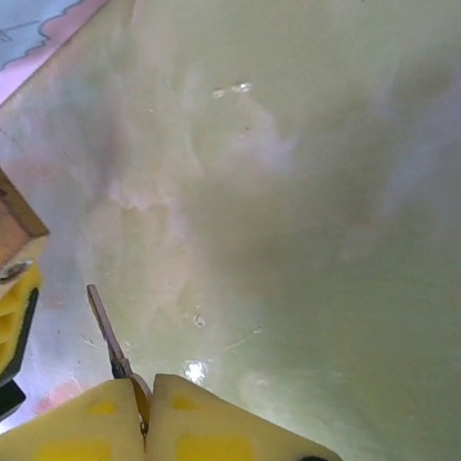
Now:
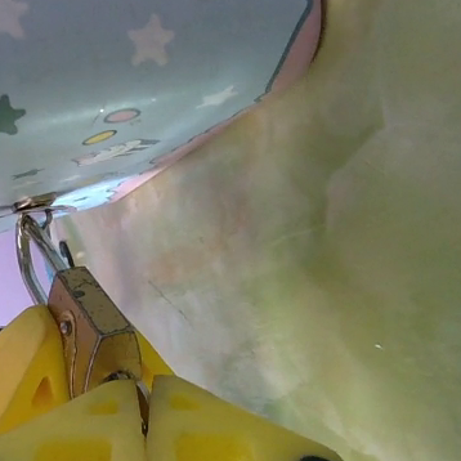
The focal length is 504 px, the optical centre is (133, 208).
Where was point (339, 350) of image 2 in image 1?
[125, 125]
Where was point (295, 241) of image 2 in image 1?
[110, 38]
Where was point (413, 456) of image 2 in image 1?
[158, 192]
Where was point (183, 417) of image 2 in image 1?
on the gripper
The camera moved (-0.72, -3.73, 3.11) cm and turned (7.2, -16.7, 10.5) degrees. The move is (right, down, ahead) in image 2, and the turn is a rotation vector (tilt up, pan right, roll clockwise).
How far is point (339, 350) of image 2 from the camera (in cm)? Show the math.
In image 1: (125, 125)
Lens distortion: small
Without the rotation = (125, 125) rotated by (-7.2, 16.7, -10.5) degrees = (264, 177)
Shift in y = 177 − 350 = -173 px
Pixels from centre = 177 − 208 = -31 px
Depth = (focal length × move down − pixels from centre × move ahead) ÷ shift = (504 × (-3.73) − (-31) × 3.11) ÷ (-173) = (-1879.92 − (-96.41)) ÷ (-173) = -1783.51 ÷ (-173) = 10.3 cm
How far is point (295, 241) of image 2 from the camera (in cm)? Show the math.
In image 1: (110, 38)
Lens distortion: small
Without the rotation = (110, 38) rotated by (-7.2, 16.7, -10.5) degrees = (232, 97)
Shift in y = 97 − 241 = -144 px
Pixels from centre = 97 − 208 = -111 px
Depth = (focal length × move down − pixels from centre × move ahead) ÷ shift = (504 × (-3.73) − (-111) × 3.11) ÷ (-144) = (-1879.92 − (-345.21)) ÷ (-144) = -1534.71 ÷ (-144) = 10.7 cm
